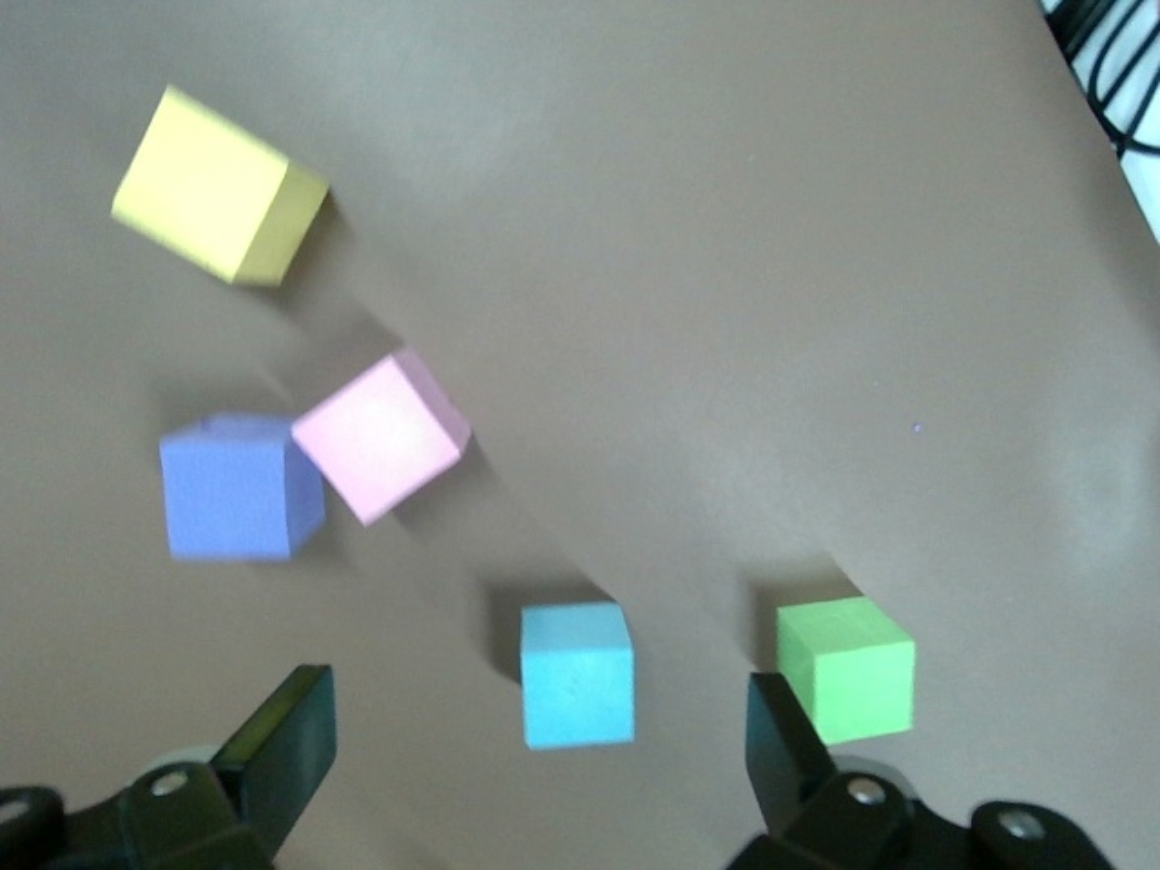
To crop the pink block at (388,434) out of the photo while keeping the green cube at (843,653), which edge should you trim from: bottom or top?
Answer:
top
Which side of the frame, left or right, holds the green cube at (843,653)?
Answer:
right
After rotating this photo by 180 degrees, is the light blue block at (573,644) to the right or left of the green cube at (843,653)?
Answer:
right
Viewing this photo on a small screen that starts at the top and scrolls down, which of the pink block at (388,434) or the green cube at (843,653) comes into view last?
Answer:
the green cube
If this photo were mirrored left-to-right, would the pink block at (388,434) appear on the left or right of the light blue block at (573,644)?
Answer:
right
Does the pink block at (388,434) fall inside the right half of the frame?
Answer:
no
